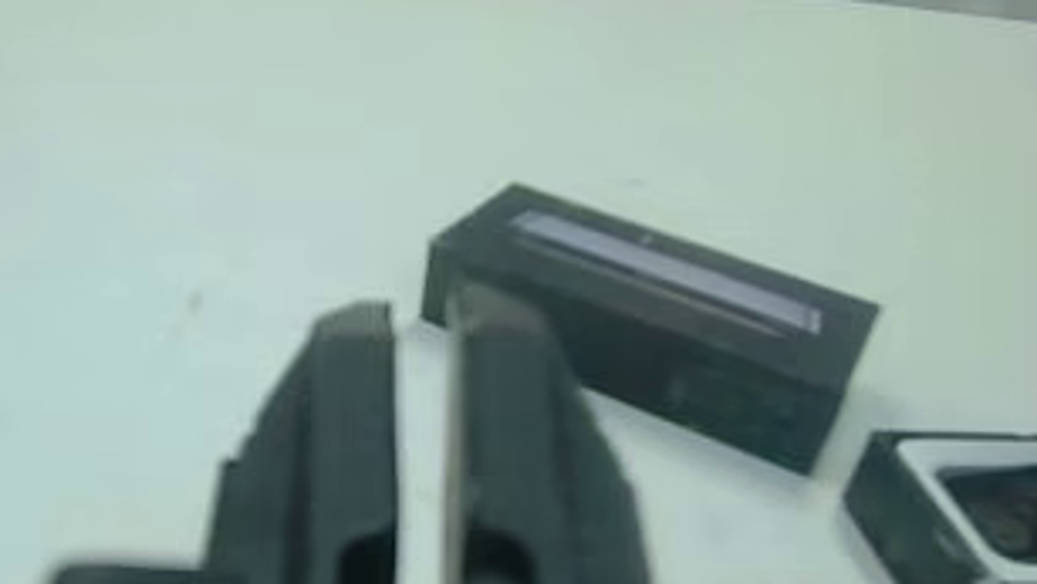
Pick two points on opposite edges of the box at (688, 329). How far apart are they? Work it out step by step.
Real span ≈ 10.7 cm
Edges: (447, 233), (842, 391)
Span in pixels = √((842 - 447)² + (391 - 233)²) = 425 px
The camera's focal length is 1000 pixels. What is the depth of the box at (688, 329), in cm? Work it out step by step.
Depth = focal length × real span / span in pixels = 1000 × 10.7 / 425 = 25.2 cm
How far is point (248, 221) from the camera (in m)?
0.330
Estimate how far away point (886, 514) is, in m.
0.221
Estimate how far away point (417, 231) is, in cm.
33.7
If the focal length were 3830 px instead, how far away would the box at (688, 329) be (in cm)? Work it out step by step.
Depth = focal length × real span / span in pixels = 3830 × 10.7 / 425 = 96.4 cm
